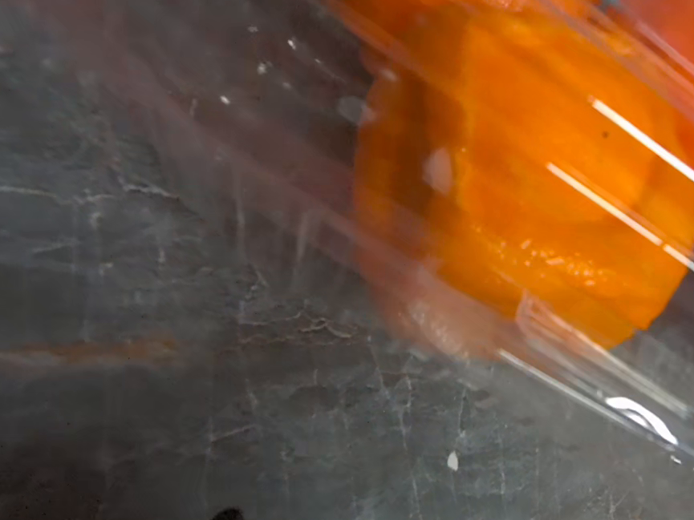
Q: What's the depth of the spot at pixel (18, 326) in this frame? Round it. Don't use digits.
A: twelve centimetres
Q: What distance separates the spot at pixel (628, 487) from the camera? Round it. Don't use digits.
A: twenty centimetres
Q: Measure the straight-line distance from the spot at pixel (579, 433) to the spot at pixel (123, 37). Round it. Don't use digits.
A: eighteen centimetres
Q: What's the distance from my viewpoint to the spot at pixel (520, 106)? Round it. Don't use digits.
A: ten centimetres
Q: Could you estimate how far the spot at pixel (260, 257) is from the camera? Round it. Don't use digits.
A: fifteen centimetres
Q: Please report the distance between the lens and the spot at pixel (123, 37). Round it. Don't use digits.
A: fourteen centimetres
